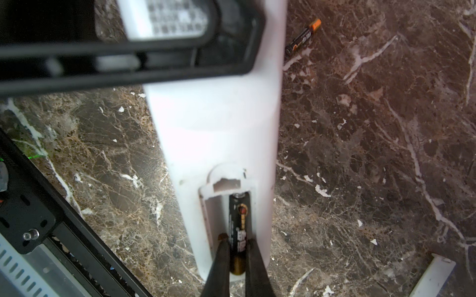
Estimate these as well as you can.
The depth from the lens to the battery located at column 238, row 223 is 83 millimeters.
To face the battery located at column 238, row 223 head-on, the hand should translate 2 millimeters right and 21 millimeters up.
